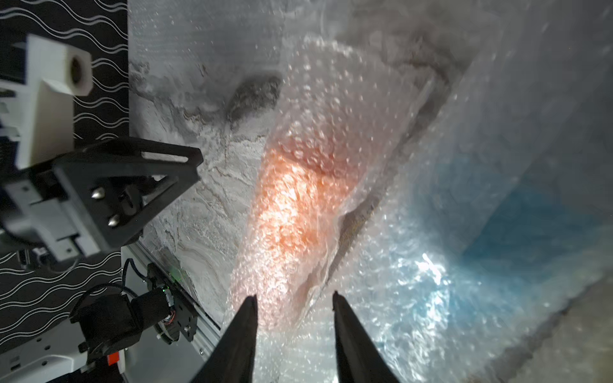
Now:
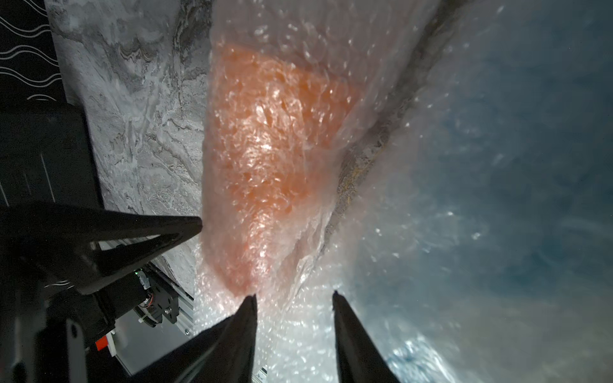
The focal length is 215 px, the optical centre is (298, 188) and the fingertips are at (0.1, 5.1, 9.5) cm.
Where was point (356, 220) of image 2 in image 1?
[349, 263]
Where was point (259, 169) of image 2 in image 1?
[288, 225]
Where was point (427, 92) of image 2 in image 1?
[402, 179]
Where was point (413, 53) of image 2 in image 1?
[391, 156]
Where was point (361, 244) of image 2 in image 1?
[351, 280]
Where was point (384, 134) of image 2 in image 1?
[375, 201]
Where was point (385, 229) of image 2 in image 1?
[365, 272]
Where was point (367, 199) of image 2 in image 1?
[355, 251]
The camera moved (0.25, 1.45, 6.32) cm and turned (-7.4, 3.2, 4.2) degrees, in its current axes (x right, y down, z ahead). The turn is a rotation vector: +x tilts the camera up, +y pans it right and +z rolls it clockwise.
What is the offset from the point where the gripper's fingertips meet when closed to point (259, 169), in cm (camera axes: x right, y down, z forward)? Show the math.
Match in image 1: (288, 225)
Lens distortion: small, but non-square pixels can throw off triangulation
Depth ≈ 18.2 cm
Right of the camera ≈ -3.3 cm
Down from the camera ≈ -1.4 cm
Offset = (right, down, depth) − fingertips = (-3.3, -1.4, 18.2) − (0.1, 5.1, 9.5) = (-3.4, -6.5, 8.7) cm
Between the fingers? no
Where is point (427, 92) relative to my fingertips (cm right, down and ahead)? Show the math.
Match in image 1: (402, 179)
Lens distortion: small, but non-square pixels can throw off triangulation
Depth ≈ 13.0 cm
Right of the camera ≈ 7.9 cm
Down from the camera ≈ -5.4 cm
Offset = (right, down, depth) − fingertips = (7.9, -5.4, 13.0) − (0.1, 5.1, 9.5) = (7.8, -10.5, 3.5) cm
Between the fingers? no
